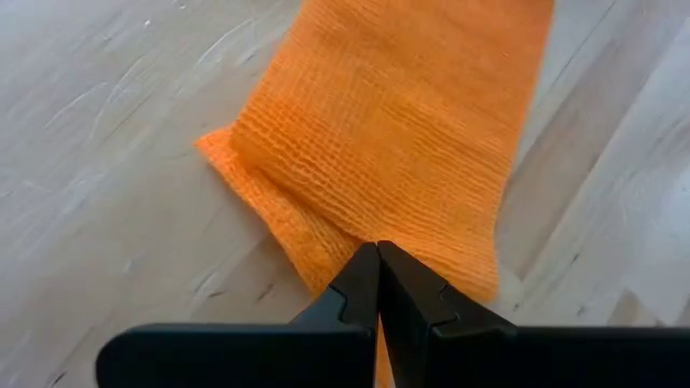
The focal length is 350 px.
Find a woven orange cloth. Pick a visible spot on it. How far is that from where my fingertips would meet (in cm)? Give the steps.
Where the fingertips would meet: pixel (379, 257), depth: about 11.0 cm
Woven orange cloth: pixel (362, 151), depth: about 12.2 cm
Forward = object depth - fingertip depth = 12.2 - 11.0 = 1.2 cm
Right of the fingertips: about -0.5 cm
Down from the fingertips: about -3.5 cm
Total distance = sqrt(forward^2 + right^2 + down^2) = sqrt(1.2^2 + (-0.5)^2 + (-3.5)^2) = 3.7 cm
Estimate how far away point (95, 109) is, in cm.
10.6
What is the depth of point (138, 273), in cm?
10.4
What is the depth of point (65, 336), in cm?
9.7
